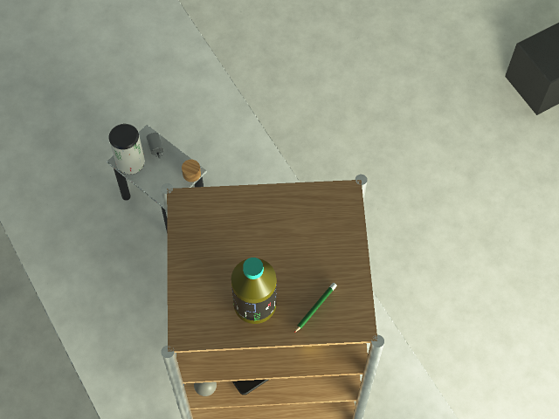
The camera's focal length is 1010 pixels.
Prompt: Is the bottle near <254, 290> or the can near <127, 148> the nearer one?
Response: Should be the bottle.

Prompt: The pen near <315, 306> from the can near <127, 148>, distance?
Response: About 0.76 m, straight-line.

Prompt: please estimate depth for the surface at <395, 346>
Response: About 2.31 m from the camera.

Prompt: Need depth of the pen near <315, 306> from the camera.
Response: I'd say 1.63 m.

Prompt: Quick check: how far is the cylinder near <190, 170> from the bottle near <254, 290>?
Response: About 0.80 m.

